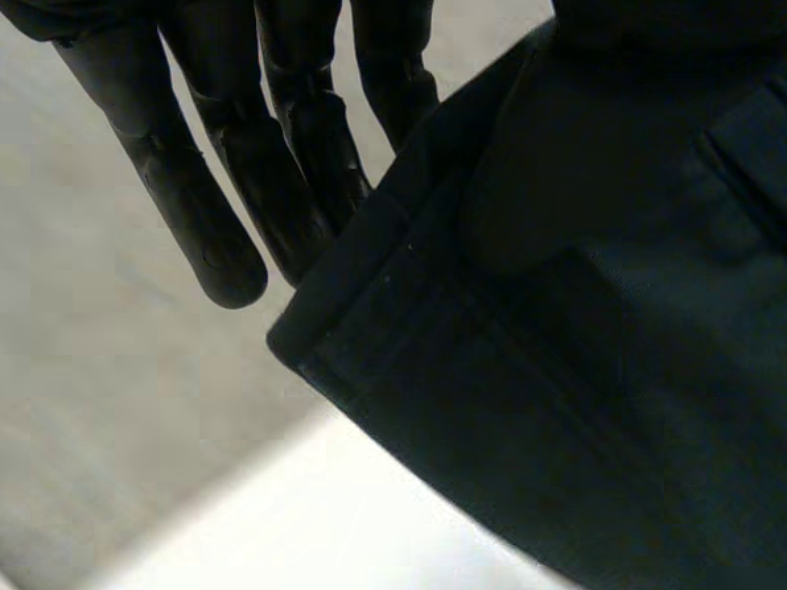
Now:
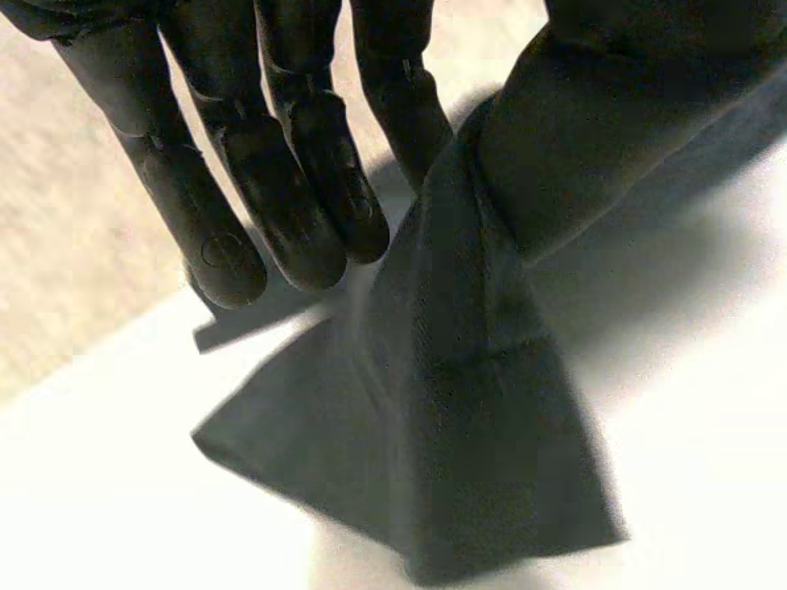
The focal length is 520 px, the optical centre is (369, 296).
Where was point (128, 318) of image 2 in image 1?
[276, 447]
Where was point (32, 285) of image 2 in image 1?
[195, 420]
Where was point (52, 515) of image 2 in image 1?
out of view
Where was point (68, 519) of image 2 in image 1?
out of view
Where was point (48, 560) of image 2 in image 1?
out of view
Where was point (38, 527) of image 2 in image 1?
out of view
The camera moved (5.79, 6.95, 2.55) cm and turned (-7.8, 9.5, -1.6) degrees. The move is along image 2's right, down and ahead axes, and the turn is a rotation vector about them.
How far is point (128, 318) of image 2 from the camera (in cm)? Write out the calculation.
Match in image 1: (276, 447)
Lens distortion: small
Corrected for the turn = (276, 447) rotated by (7.8, -9.5, 1.6) degrees = (184, 374)
Parallax in x = 184 − 128 = 56 px
Pixels from centre = 184 − 369 = -185 px
Depth = (focal length × move right − pixels from centre × move ahead) / parallax = (520 × 5.79 − (-185) × 2.55) / 56 = (3010.8 − (-471.75)) / 56 = 3482.55 / 56 = 62.2 cm
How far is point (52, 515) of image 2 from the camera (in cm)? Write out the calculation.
Match in image 1: out of view, so can't triangulate
Depth ≈ 43.0 cm
